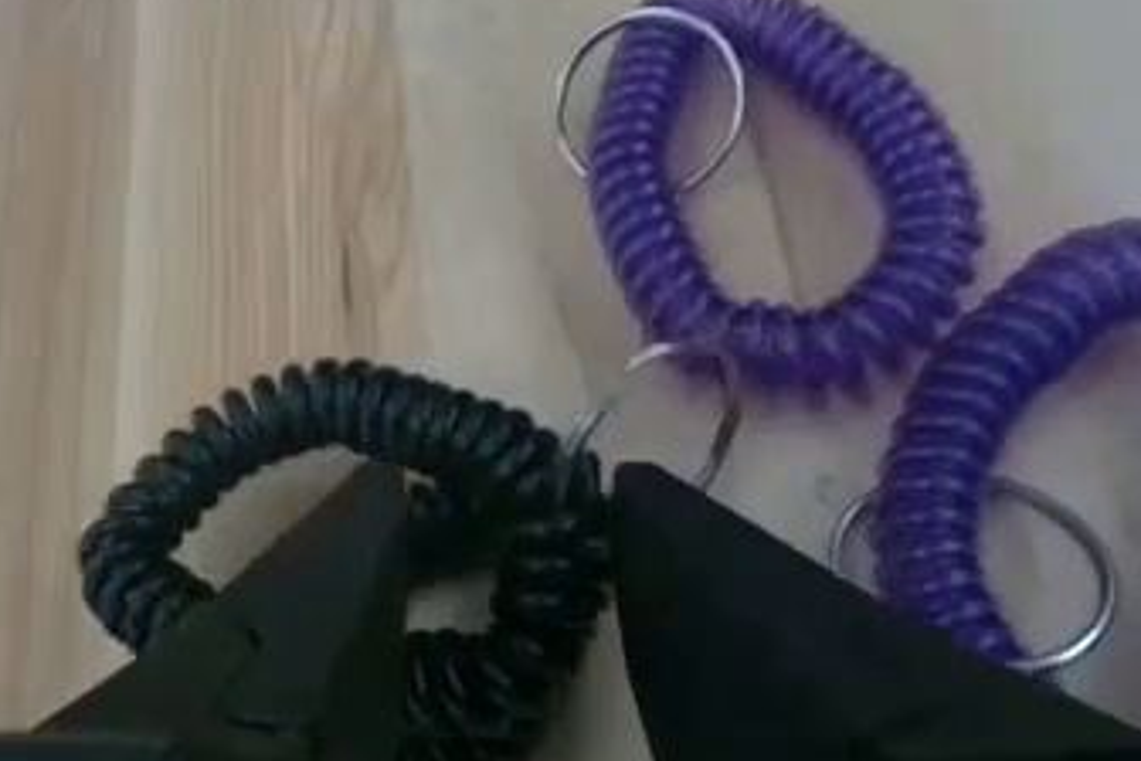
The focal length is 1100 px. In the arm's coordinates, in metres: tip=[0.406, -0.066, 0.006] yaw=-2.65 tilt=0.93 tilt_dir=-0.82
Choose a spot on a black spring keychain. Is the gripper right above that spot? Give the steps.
Black spring keychain: at (341, 409)
Going straight down, the gripper lands at: (517, 518)
Gap right in the picture ≈ -0.017 m
Gap up in the picture ≈ 0.013 m
Picture right, in the arm's axes = (cos(yaw), sin(yaw)) = (cos(-2.65), sin(-2.65)) = (-0.882, -0.472)
Picture up, in the arm's axes = (-sin(yaw), cos(yaw)) = (0.472, -0.882)
Move = gap right · picture right + gap up · picture up = -0.017 · (-0.882, -0.472) + 0.013 · (0.472, -0.882) = (0.021, -0.003) m
New position = tip + move = (0.406, -0.066) + (0.021, -0.003) = (0.427, -0.069) m
Distance to move = √(0.021² + (-0.003)²) = 0.021 m
Lined up (within 0.02 m)? 0.021 ≥ 0.02, so no
